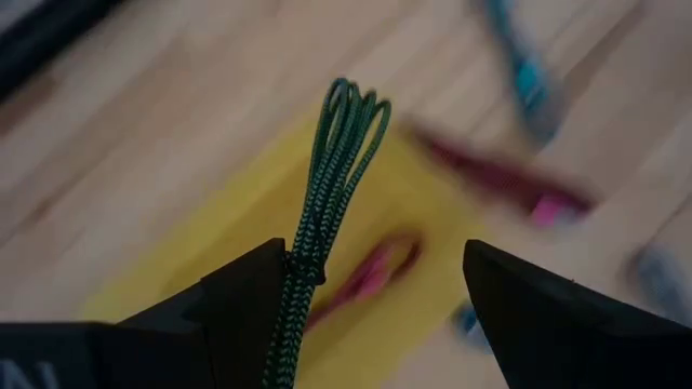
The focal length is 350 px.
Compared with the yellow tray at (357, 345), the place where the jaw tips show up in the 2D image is higher.
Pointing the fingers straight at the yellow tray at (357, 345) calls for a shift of 4 millimeters left and 122 millimeters down.
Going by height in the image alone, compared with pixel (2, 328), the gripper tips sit higher.
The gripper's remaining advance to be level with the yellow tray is 95 millimeters.
